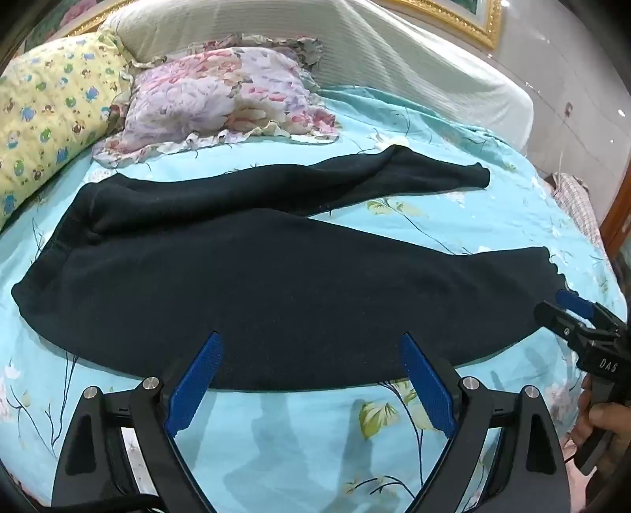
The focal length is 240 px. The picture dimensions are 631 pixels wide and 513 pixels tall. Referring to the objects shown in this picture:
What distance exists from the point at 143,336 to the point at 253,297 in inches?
3.51

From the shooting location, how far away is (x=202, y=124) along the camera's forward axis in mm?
337

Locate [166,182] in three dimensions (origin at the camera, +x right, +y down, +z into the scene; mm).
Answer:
(-175, -100, 245)

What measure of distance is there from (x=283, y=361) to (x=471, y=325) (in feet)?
0.549

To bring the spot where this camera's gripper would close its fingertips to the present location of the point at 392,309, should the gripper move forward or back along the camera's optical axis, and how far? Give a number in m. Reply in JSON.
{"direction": "forward", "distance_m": 0.051}

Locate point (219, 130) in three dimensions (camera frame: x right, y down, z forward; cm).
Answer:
(-15.9, -23.5, 35.4)

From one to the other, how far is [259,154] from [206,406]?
331 mm

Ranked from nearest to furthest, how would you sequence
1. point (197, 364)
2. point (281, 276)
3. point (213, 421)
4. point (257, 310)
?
point (197, 364) → point (213, 421) → point (257, 310) → point (281, 276)

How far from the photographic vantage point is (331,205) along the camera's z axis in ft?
0.884

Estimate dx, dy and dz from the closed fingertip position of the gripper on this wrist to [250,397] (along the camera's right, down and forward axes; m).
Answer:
(-0.037, 0.047, 0.001)

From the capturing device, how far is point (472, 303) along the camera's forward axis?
196mm

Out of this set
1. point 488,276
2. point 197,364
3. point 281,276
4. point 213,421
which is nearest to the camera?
point 197,364

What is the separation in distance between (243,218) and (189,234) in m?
0.053

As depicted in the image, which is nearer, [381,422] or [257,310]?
[381,422]

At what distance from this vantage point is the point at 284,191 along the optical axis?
23.6cm

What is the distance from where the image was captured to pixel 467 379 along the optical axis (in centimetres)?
6.8

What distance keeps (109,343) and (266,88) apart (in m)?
0.444

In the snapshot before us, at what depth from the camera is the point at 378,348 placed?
16.0cm

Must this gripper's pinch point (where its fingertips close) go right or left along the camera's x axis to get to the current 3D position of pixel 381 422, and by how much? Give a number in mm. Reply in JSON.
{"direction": "right", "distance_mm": 46}

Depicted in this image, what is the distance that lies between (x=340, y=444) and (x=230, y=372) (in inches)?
3.25

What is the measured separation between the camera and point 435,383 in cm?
7.2

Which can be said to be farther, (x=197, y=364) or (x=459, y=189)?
(x=459, y=189)

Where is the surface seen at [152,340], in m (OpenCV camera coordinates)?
(-0.110, 0.052, 0.138)

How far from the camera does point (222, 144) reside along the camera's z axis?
342mm

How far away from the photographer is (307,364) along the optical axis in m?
0.148

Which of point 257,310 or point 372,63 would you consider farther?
point 372,63

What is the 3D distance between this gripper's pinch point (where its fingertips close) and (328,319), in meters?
0.042
